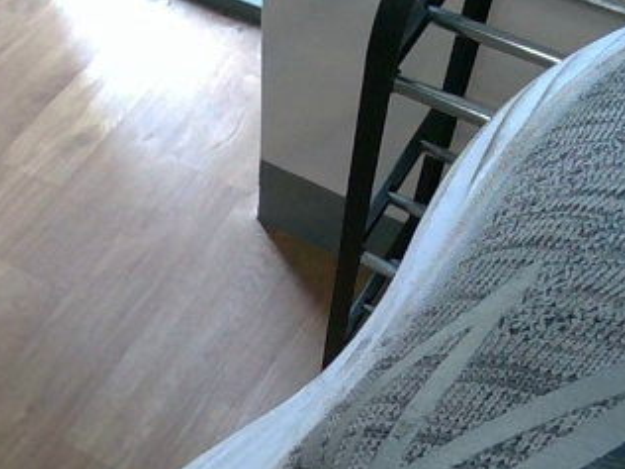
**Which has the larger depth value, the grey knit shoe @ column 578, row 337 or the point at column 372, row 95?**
point at column 372, row 95

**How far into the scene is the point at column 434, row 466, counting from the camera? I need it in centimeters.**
8.0

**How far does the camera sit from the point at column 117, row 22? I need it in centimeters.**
111.2

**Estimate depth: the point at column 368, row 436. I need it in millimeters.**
92

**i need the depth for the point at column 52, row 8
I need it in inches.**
44.1

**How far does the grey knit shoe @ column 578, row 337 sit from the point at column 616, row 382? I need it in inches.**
0.4

